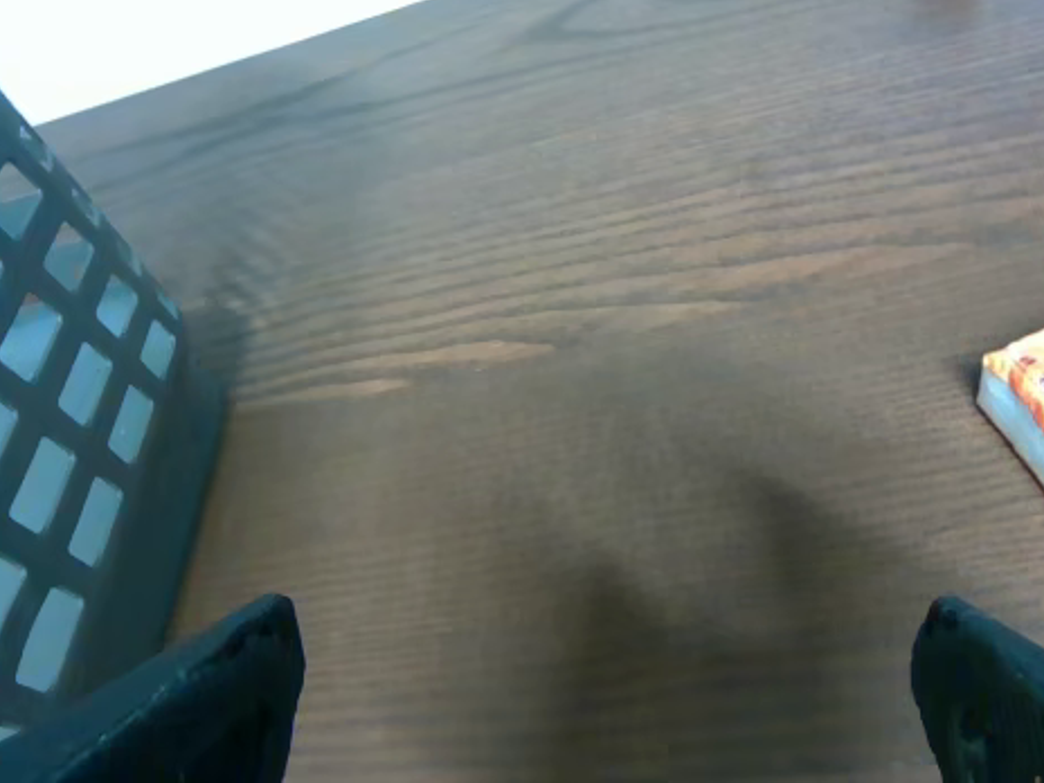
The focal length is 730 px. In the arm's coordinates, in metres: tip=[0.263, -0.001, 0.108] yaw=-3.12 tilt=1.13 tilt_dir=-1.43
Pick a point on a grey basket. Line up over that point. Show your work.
Grey basket: pixel (48, 403)
Where the gripper would land: below the image
Error right in the image ≈ -0.174 m
Error up in the image ≈ 0.090 m
Image right, in the arm's axes = (cos(yaw), sin(yaw)) = (cos(-3.12), sin(-3.12)) = (-1.000, -0.022)
Image up, in the arm's axes = (-sin(yaw), cos(yaw)) = (0.022, -1.000)
Move = error right * image right + error up * image up = -0.174 * (-1.000, -0.022) + 0.090 * (0.022, -1.000) = (0.176, -0.086) m
New position = tip + move = (0.263, -0.001) + (0.176, -0.086) = (0.439, -0.087) m
Distance to move = sqrt(0.176^2 + (-0.086)^2) = 0.196 m
Already lined up (within 0.02 m)? 0.196 >= 0.02, so no
